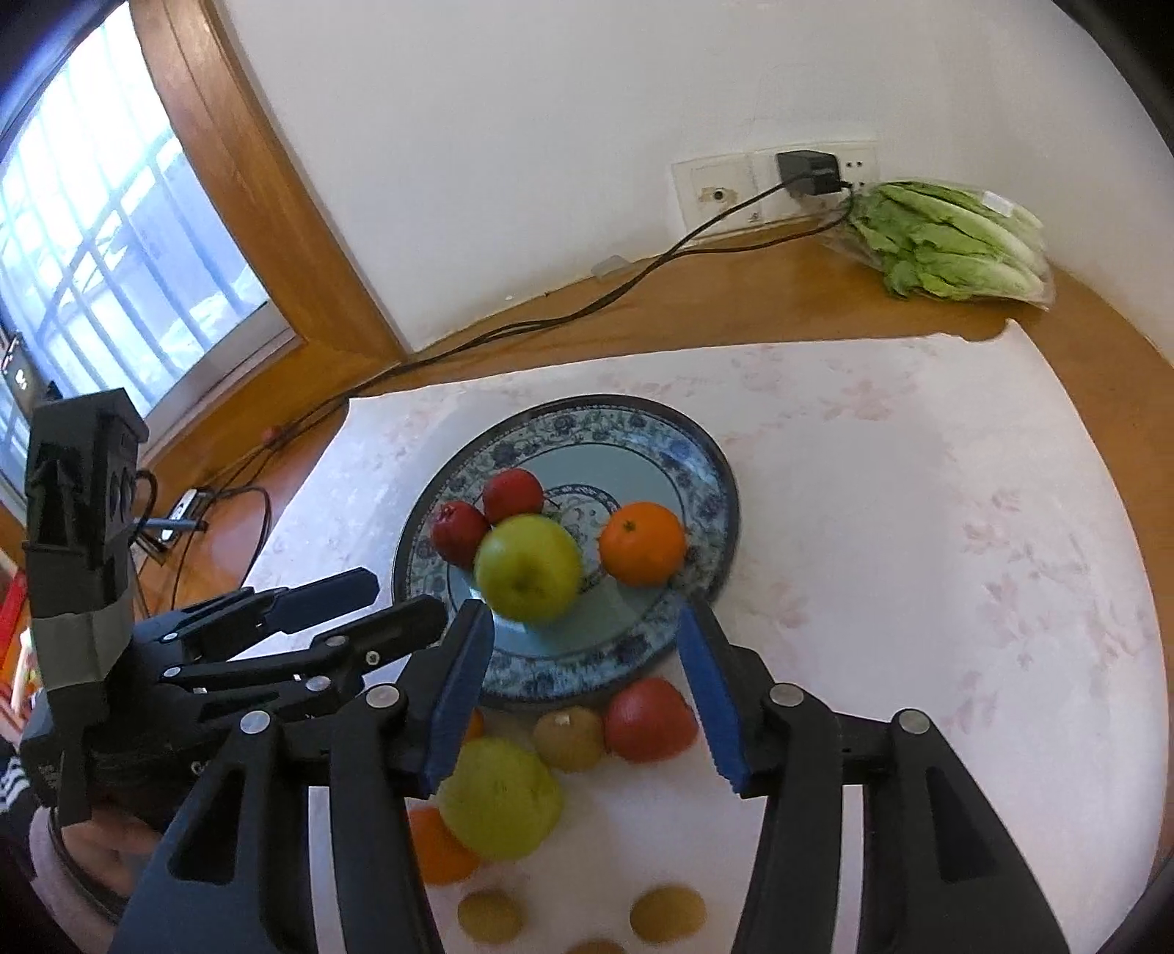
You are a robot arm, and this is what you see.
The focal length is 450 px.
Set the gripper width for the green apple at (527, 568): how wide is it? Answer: That'd be about 4.3 cm.
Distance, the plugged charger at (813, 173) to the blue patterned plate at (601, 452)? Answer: Estimated: 34.7 cm.
